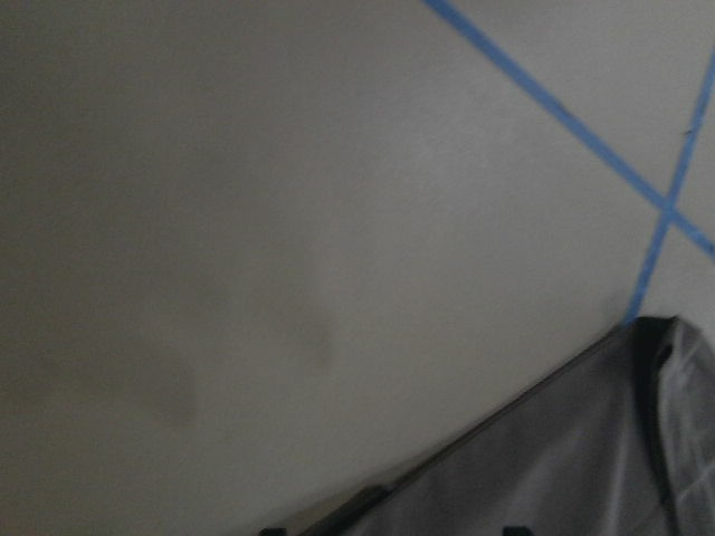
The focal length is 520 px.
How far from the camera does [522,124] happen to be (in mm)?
255

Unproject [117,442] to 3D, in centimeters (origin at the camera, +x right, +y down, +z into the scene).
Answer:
(-8.5, 6.1, 18.3)

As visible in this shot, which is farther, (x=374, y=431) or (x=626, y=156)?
(x=626, y=156)

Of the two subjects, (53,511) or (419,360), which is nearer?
(53,511)

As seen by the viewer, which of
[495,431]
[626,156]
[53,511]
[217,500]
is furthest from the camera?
[626,156]

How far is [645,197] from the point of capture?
0.289 meters

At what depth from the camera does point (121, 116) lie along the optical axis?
0.610ft

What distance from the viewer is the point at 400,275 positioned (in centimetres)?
22.8

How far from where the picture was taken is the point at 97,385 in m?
0.181

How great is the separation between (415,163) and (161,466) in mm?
159

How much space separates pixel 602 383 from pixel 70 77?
0.905ft

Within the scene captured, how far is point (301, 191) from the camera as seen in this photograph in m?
0.211

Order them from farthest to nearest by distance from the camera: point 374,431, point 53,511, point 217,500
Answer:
point 374,431
point 217,500
point 53,511

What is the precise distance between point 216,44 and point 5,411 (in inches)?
5.90

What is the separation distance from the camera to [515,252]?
0.828ft

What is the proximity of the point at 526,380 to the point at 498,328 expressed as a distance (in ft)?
0.100

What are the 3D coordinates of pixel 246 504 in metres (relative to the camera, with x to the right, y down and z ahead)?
(-0.043, 0.090, 0.200)

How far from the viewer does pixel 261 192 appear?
205 mm

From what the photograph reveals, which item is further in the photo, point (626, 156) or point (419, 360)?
point (626, 156)

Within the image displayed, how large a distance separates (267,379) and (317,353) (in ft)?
0.074

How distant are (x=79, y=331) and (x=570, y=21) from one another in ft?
0.888

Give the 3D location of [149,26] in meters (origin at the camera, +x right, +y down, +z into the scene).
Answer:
(-0.077, -0.090, 0.191)

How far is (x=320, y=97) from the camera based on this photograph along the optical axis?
214 millimetres
